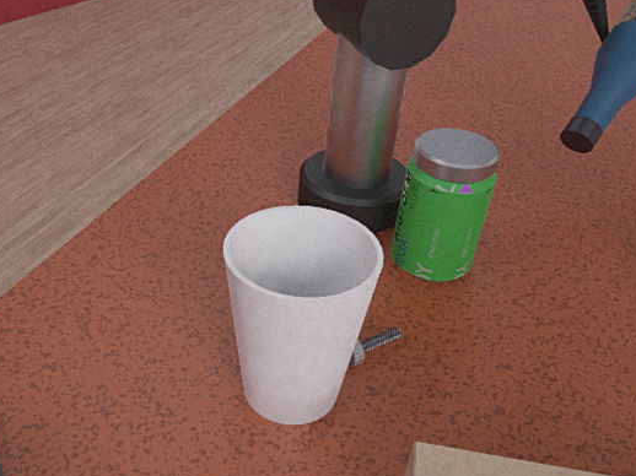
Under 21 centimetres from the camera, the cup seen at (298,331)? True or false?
False.
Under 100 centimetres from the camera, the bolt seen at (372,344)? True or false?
True.
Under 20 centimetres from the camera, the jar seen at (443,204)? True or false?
False.
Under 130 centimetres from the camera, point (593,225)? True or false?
True.
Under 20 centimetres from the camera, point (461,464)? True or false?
False.
